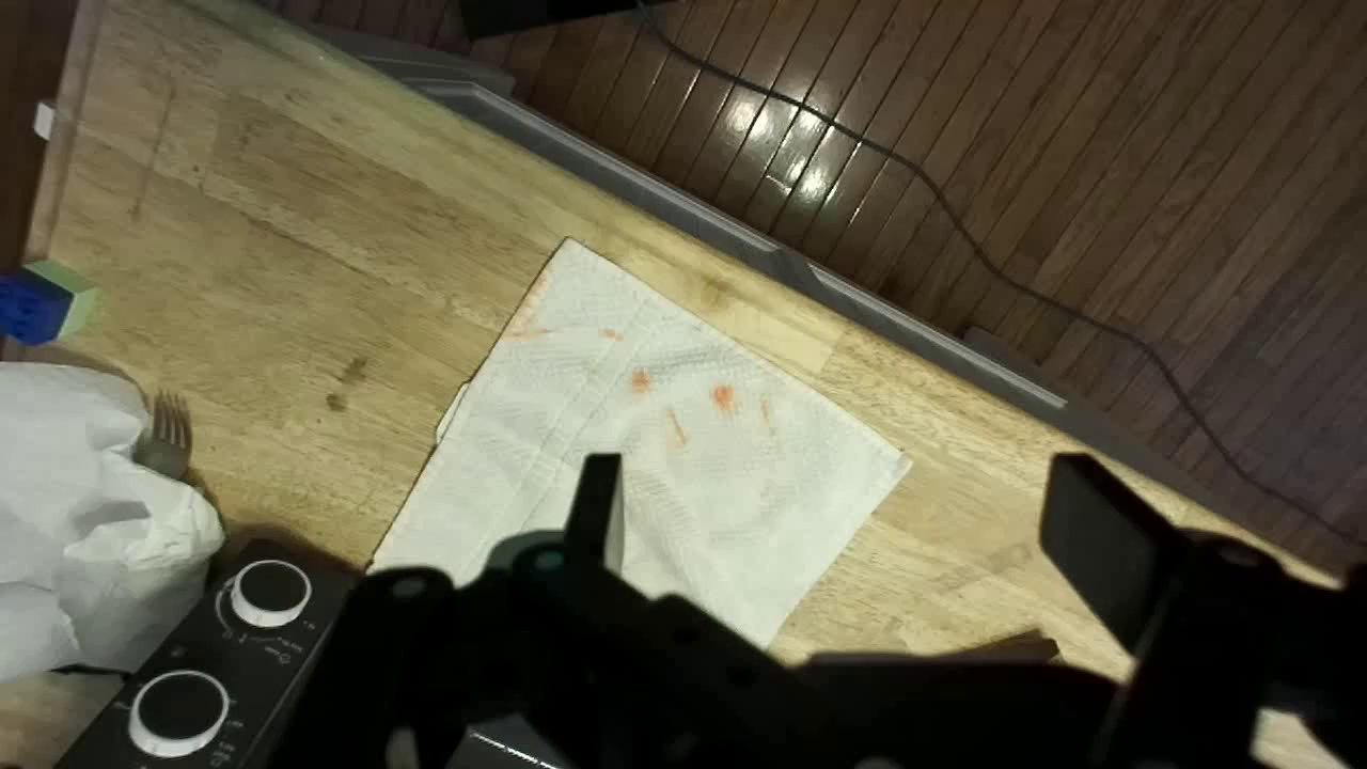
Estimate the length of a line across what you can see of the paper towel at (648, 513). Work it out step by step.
Physical span ≈ 27.8 cm
Edges: (462, 396), (795, 606)
Apparent span = √((795 - 462)² + (606 - 396)²) = 394 px
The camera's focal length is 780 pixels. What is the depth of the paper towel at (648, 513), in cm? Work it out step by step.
Distance = focal length × physical span / apparent span = 780 × 27.8 / 394 = 55.0 cm
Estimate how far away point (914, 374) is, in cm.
51.0
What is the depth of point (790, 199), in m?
1.36
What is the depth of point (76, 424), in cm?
48.0
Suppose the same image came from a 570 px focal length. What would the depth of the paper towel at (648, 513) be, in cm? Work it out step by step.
Distance = focal length × physical span / apparent span = 570 × 27.8 / 394 = 40.2 cm
